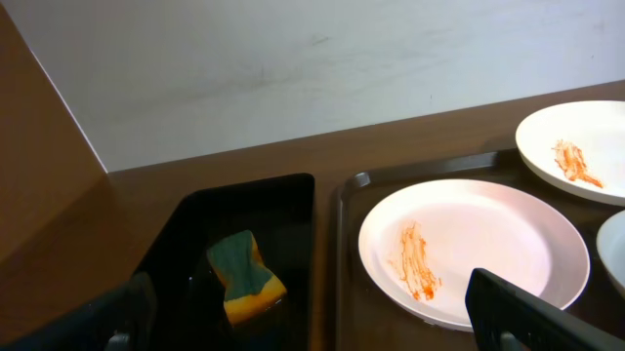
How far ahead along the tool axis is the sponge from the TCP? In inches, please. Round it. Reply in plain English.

Approx. 6 in.

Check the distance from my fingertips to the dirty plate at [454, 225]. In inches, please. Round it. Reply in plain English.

The dirty plate at [454, 225] is 11 in away.

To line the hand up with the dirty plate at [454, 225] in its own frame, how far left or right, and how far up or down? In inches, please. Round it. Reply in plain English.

Move 6 in to the right and 5 in down.

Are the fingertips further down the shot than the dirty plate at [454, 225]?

Yes.

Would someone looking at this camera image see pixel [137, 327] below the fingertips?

Yes.

